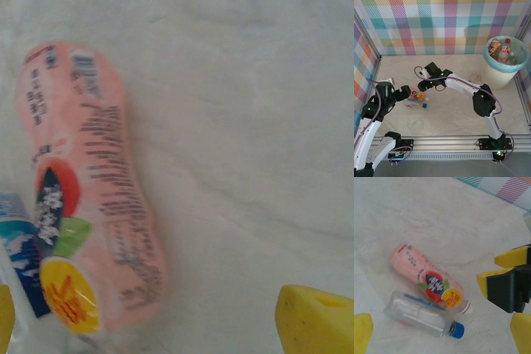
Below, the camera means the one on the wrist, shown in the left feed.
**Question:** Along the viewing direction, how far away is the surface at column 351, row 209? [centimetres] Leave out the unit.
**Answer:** 20.6

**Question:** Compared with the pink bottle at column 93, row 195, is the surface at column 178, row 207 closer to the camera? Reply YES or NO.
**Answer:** NO.

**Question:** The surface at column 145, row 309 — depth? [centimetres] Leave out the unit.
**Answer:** 16.6

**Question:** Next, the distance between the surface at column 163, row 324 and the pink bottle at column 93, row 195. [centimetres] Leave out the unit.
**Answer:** 9.9

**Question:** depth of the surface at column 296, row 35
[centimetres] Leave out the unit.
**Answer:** 23.4

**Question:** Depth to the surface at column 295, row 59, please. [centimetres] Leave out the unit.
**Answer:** 23.0

